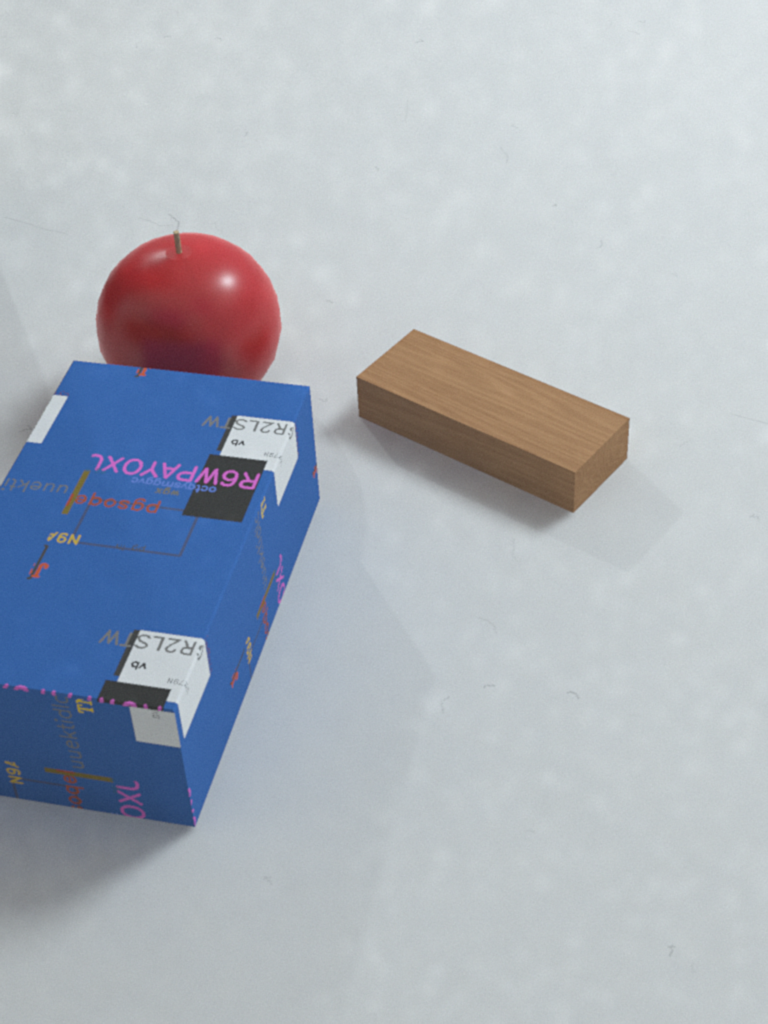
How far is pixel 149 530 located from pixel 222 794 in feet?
0.323

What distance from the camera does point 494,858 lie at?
605mm

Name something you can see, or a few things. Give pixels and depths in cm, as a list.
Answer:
- block (494, 419): 74.4 cm

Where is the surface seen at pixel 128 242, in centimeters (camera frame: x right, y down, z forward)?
(-12.9, -13.6, 89.6)

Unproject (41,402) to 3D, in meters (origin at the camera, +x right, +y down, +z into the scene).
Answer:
(-0.154, -0.049, 0.802)

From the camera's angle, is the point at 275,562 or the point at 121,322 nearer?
the point at 275,562

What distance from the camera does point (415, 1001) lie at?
22.25 inches

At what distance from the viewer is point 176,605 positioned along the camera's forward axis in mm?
615

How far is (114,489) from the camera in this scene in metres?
0.662

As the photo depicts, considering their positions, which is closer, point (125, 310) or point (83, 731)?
point (83, 731)

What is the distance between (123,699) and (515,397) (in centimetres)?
24.8

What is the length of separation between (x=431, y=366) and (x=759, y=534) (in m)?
0.159

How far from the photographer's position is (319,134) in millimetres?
967

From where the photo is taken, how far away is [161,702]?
22.91 inches

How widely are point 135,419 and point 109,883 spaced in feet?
0.606

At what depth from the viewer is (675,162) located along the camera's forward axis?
0.930 m

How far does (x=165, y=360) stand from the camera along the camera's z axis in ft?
2.442
